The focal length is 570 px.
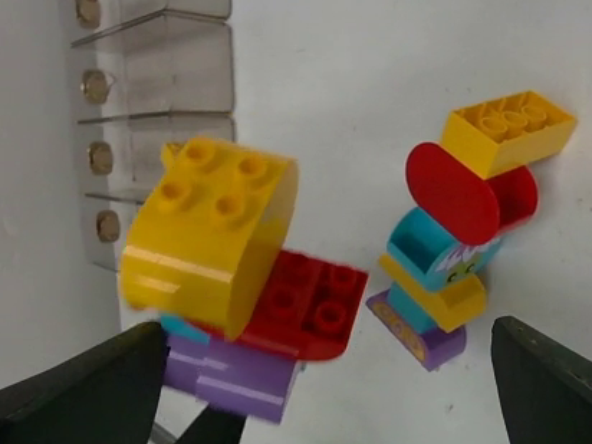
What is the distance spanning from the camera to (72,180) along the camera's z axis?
32.40 inches

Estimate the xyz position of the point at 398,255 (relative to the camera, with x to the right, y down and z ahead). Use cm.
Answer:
(5.5, 1.8, 29.9)

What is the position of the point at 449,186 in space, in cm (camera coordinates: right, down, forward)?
(7.5, -1.8, 27.4)

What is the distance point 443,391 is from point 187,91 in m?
0.376

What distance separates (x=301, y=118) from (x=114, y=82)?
315 millimetres

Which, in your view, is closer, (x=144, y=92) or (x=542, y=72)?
(x=542, y=72)

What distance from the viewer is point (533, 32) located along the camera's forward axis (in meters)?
0.290

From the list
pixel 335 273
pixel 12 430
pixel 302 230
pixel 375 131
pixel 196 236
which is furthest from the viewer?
pixel 302 230

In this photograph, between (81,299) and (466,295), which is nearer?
(466,295)

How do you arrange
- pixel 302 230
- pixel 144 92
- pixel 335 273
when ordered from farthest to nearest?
pixel 144 92 > pixel 302 230 > pixel 335 273

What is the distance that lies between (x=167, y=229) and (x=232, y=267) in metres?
0.021

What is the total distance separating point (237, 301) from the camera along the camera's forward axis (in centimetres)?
16.1

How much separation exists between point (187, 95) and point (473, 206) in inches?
14.98

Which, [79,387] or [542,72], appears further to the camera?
[542,72]

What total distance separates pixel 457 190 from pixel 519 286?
8.2 cm

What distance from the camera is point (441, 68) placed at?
0.338m

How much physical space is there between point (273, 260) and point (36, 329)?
28.28 inches

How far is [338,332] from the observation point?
0.180 metres

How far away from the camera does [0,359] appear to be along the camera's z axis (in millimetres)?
774

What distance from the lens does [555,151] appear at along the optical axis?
10.97 inches

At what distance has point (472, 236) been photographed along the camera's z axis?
0.884 feet

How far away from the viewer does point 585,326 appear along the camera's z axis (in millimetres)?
282

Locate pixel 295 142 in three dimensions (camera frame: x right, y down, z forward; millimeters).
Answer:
(0, -62, 454)
